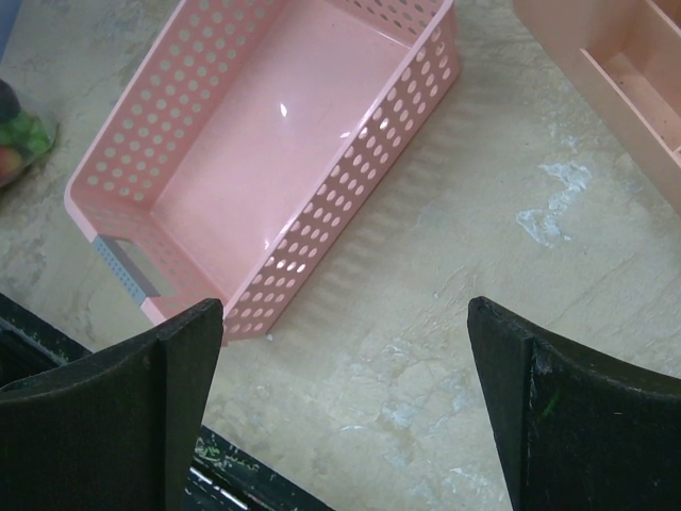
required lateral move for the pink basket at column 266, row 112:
Left.
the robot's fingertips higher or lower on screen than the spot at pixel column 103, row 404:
Higher.
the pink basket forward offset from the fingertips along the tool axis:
27.0 centimeters.
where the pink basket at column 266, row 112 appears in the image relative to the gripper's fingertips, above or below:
Above.
